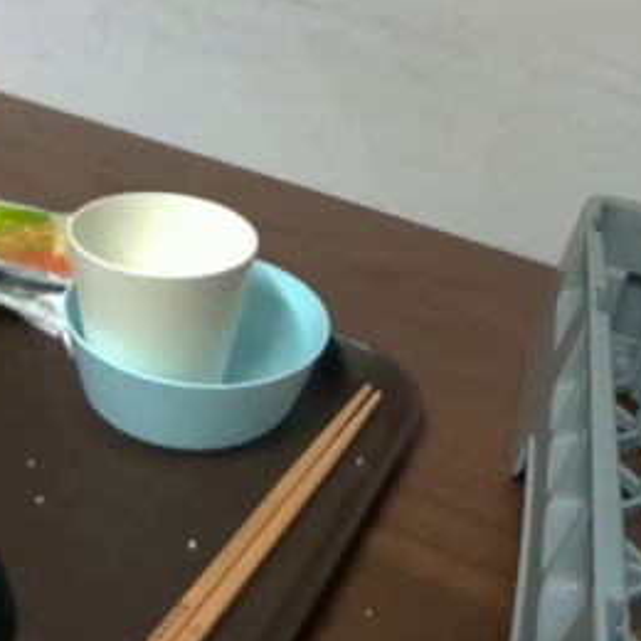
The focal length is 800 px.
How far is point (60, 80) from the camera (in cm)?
66.8
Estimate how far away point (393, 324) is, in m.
0.492
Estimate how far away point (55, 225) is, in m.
0.405
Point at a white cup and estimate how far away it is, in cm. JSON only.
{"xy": [161, 245], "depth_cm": 34.9}
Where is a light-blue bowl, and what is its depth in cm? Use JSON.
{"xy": [178, 415], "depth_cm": 32.9}
